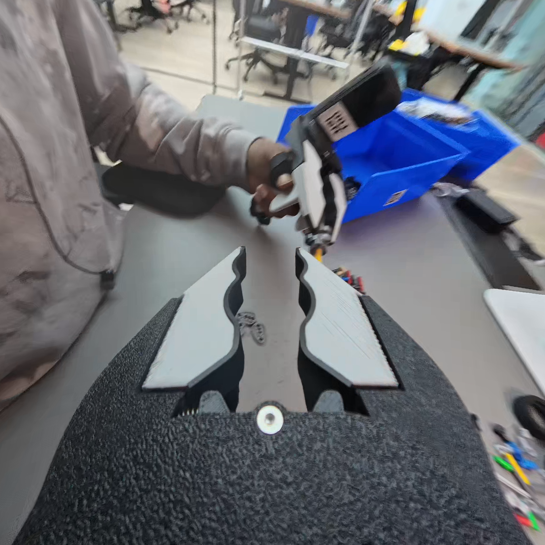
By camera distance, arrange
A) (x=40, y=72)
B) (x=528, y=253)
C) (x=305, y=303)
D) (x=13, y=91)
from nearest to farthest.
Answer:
(x=305, y=303) → (x=13, y=91) → (x=40, y=72) → (x=528, y=253)

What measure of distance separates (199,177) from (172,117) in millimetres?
80

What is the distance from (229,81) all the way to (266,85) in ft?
1.507

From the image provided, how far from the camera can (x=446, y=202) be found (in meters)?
0.515

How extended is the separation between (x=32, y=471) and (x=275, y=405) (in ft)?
0.599

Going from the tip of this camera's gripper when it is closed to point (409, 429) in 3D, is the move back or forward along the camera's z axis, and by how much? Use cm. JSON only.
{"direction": "back", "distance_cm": 9.9}

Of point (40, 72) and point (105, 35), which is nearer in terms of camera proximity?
point (40, 72)

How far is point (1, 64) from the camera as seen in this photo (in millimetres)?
149

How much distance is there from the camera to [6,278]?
0.531ft

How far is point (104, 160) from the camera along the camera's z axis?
59.8cm

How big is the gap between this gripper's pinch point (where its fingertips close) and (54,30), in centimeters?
27.6

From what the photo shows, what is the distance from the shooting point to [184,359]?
0.069 metres

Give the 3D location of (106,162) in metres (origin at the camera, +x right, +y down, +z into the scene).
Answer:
(-0.432, -0.287, 0.596)

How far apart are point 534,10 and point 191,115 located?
6.811 metres

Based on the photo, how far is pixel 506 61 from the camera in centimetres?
225.2

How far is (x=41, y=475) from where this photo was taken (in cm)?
16.3

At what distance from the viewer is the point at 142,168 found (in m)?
0.350

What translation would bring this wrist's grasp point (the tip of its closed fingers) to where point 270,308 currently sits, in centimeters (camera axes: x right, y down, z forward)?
(-0.2, 5.8, 12.6)

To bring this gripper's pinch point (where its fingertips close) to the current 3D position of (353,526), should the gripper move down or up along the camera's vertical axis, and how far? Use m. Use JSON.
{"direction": "down", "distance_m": 0.057}

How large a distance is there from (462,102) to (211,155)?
6399 millimetres

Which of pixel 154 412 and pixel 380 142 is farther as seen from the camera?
pixel 380 142

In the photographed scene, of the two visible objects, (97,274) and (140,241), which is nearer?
(97,274)

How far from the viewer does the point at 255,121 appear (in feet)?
1.887

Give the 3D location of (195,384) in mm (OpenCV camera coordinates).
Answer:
(-21, 31, 63)

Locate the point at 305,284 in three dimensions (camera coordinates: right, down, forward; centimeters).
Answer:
(1.4, 0.5, 10.2)

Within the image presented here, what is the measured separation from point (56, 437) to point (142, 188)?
0.303m

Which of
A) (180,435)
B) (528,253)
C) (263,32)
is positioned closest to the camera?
(180,435)
